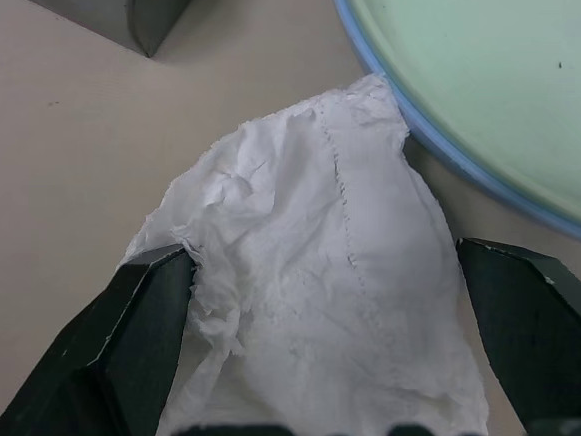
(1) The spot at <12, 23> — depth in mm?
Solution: 111
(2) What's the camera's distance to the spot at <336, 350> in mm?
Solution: 94
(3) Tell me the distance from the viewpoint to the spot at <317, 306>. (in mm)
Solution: 95
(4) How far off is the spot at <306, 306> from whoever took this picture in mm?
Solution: 95
